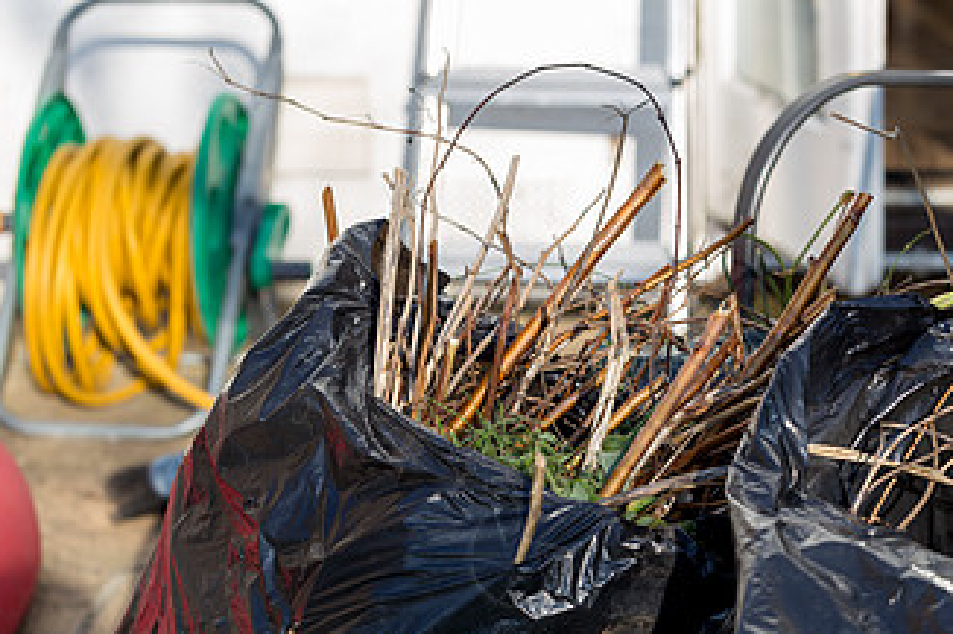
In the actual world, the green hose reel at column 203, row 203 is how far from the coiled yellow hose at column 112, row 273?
0.13m.

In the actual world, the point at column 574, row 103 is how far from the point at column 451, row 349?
1.02m.

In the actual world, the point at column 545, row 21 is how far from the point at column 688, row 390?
1.11m.

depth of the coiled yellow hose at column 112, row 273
2.60m.

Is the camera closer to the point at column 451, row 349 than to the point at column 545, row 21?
Yep.

